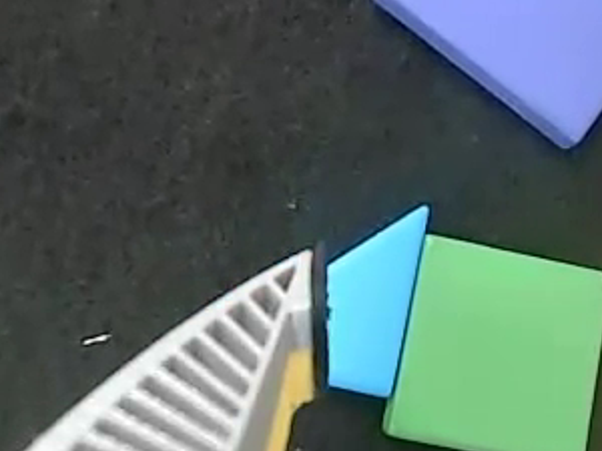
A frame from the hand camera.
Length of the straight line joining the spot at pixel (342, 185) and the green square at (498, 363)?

As the crow flies, the spot at pixel (342, 185) to the green square at (498, 363) is 4.2 centimeters.

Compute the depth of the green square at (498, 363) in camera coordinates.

In this image, the depth of the green square at (498, 363) is roughly 15.7 centimeters.

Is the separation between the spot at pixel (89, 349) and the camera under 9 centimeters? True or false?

false

